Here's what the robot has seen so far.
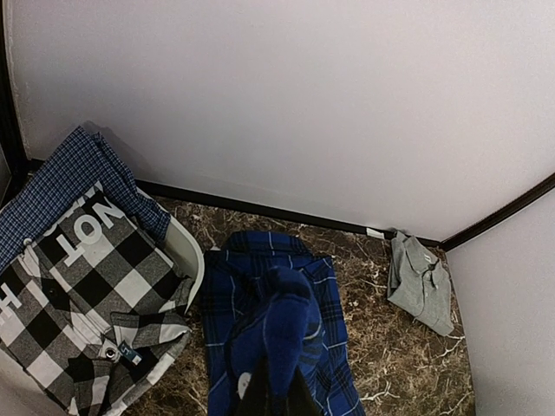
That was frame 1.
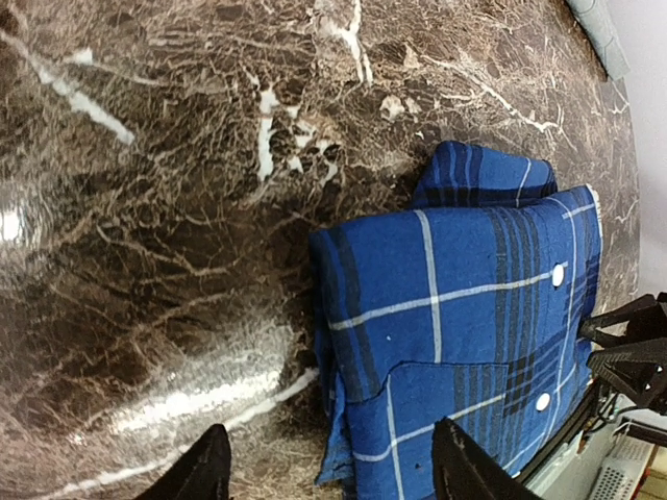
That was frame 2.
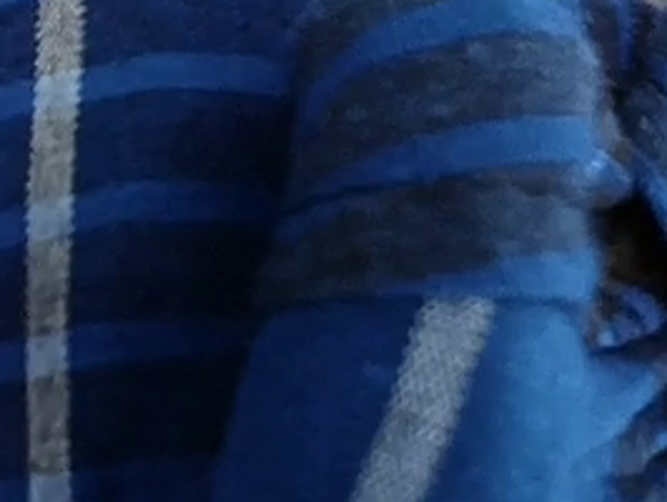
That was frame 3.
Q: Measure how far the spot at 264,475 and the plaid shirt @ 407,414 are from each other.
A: About 0.4 inches.
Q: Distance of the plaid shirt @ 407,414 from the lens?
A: Its depth is about 2.0 inches.
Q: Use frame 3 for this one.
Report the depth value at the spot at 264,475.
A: I'd say 2.1 inches.
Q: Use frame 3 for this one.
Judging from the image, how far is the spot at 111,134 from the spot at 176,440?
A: ~0.9 inches
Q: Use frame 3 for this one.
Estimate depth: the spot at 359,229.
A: It's roughly 2.2 inches from the lens.
